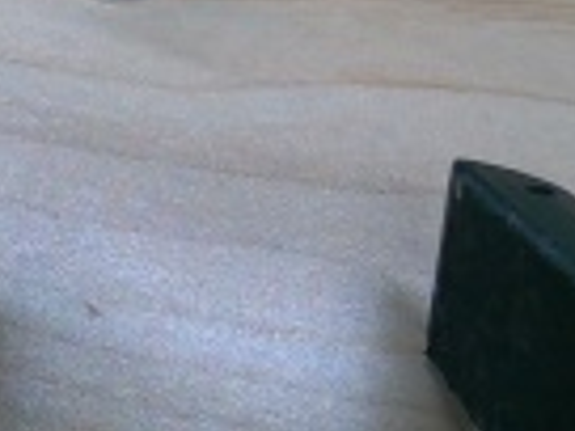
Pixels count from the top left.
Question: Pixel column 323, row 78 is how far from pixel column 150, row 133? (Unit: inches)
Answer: 1.0 inches

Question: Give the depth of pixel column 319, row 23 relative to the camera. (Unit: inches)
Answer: 5.3 inches

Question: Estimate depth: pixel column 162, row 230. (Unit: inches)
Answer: 4.5 inches

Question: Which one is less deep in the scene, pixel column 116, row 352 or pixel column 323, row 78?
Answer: Pixel column 116, row 352

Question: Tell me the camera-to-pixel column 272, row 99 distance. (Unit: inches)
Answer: 5.0 inches

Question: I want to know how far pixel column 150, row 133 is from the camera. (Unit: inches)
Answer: 4.8 inches

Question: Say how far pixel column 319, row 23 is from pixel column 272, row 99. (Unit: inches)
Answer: 0.6 inches

